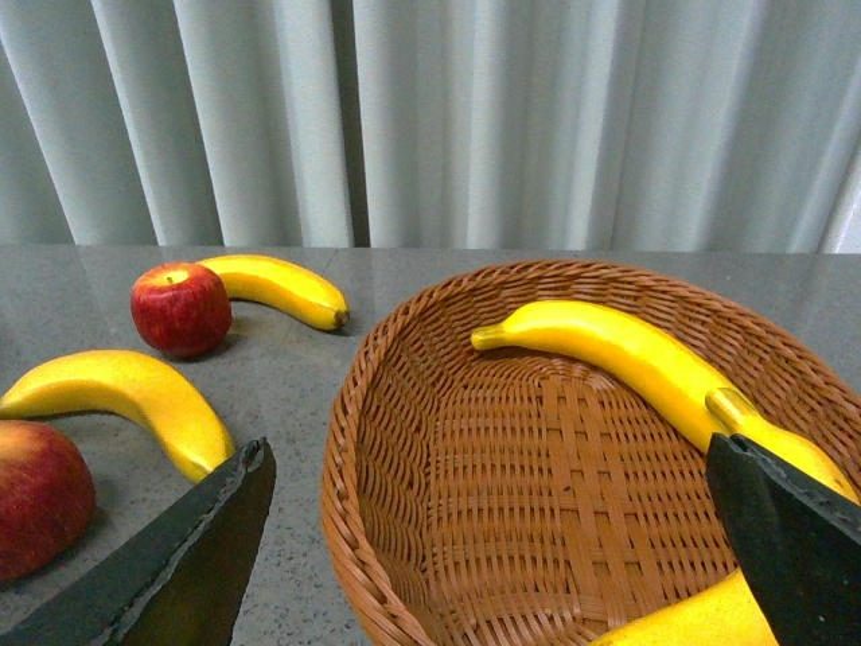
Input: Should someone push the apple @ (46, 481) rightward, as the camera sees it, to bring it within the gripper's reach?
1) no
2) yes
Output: 2) yes
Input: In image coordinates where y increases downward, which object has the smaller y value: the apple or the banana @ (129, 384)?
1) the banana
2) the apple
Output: 1) the banana
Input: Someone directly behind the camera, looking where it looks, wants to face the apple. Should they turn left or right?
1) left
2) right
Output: 1) left
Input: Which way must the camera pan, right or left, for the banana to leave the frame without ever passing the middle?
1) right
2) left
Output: 1) right
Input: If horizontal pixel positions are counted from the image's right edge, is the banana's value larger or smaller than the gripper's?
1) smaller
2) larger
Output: 2) larger
